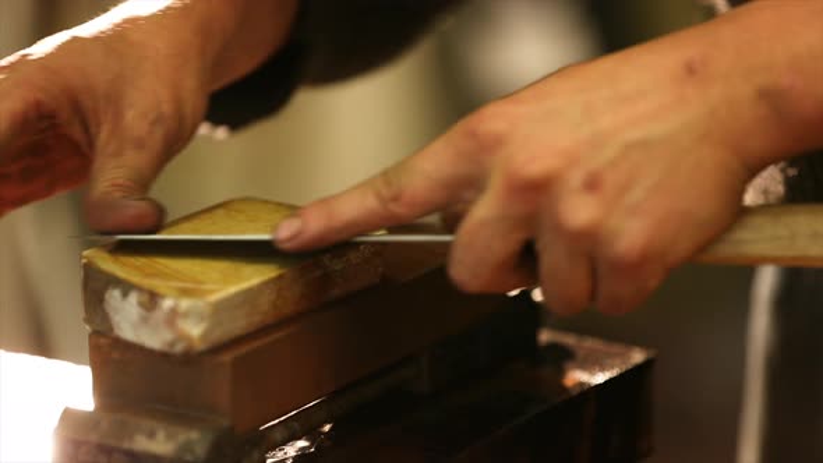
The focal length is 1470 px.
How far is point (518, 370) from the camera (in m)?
0.64
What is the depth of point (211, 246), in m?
0.55
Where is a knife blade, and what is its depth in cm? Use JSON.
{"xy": [268, 239], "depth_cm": 53.4}
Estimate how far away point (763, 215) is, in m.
0.52
